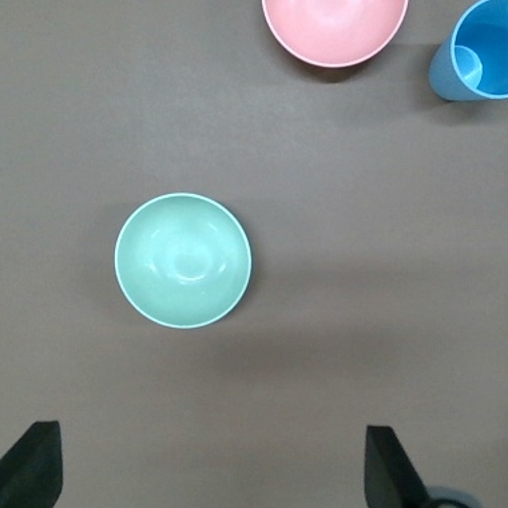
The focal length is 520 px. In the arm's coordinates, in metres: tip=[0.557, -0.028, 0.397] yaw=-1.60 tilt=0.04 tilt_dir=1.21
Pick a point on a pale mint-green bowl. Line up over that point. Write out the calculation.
Pale mint-green bowl: at (182, 249)
Going straight down, the gripper lands at: (250, 269)
Gap right in the picture ≈ -0.073 m
Gap up in the picture ≈ 0.018 m
Picture right, in the arm's axes = (cos(yaw), sin(yaw)) = (cos(-1.60), sin(-1.60)) = (-0.029, -1.000)
Picture up, in the arm's axes = (-sin(yaw), cos(yaw)) = (1.000, -0.029)
Move = gap right * picture right + gap up * picture up = -0.073 * (-0.029, -1.000) + 0.018 * (1.000, -0.029) = (0.020, 0.072) m
New position = tip + move = (0.557, -0.028) + (0.020, 0.072) = (0.577, 0.044) m
Length of the move = sqrt(0.020^2 + 0.072^2) = 0.075 m
Lined up to begin with (within 0.02 m)? 0.075 >= 0.02, so no
